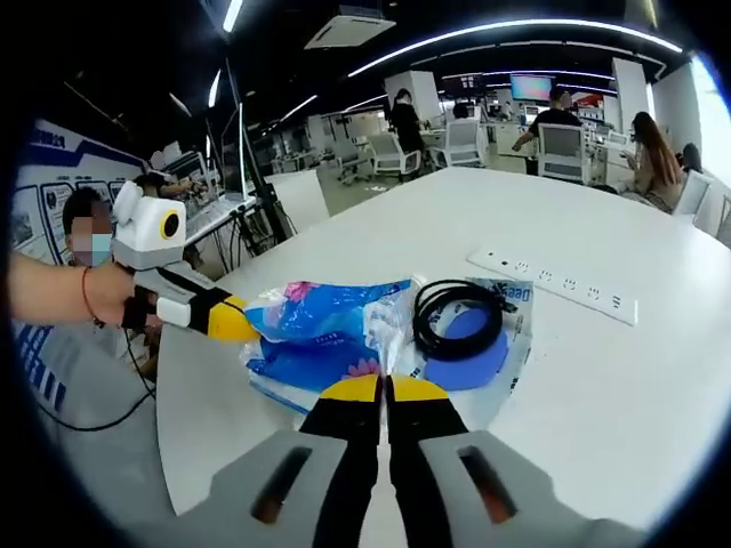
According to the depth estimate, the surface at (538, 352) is 206 mm from the camera.
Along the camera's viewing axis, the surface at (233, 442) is 178 mm out.
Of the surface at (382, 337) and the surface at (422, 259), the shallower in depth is the surface at (382, 337).
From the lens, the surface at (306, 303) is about 173 mm away.
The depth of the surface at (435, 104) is 4679 mm.
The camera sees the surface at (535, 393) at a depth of 171 mm.
